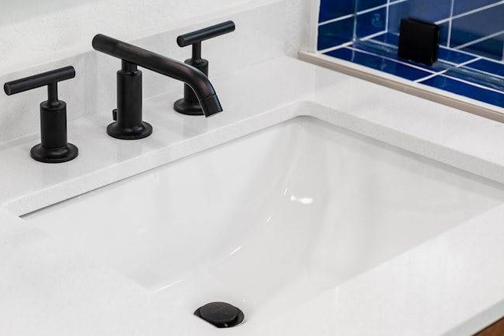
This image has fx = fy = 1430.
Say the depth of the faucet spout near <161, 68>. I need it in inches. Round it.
Somewhere near 61in.
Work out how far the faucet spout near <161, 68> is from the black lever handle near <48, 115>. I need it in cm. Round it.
My estimate is 14cm.
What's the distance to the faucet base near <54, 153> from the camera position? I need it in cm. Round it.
Around 158cm.
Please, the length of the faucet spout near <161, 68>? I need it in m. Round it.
I'd guess 0.15m.
